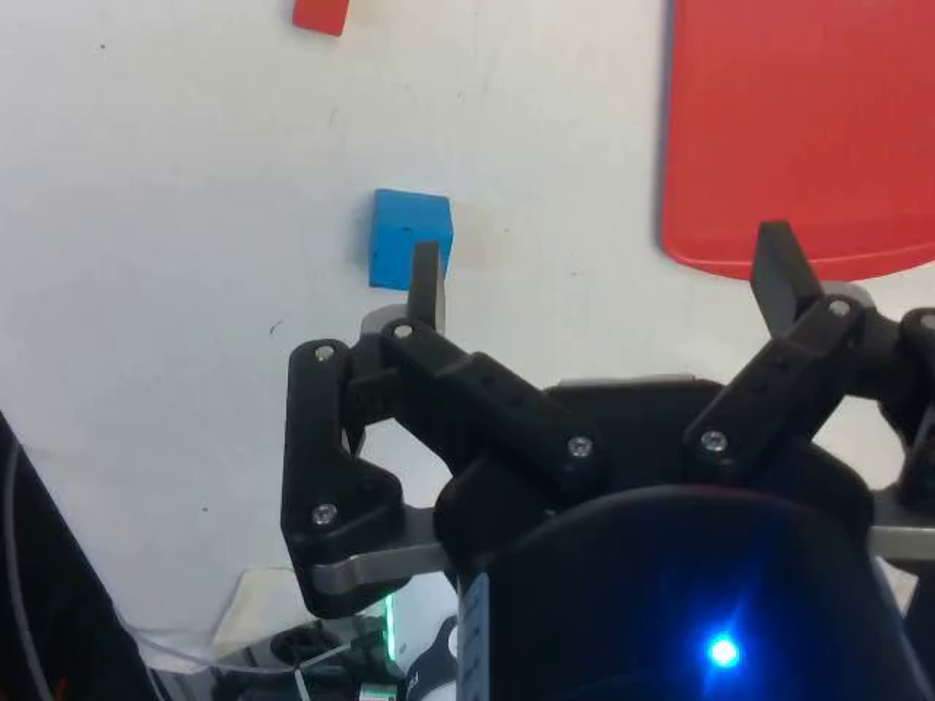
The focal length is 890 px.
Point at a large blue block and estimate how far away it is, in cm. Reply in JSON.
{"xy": [406, 218], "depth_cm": 57.1}
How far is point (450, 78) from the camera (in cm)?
55.5
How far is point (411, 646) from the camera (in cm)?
75.4
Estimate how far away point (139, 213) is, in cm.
60.0
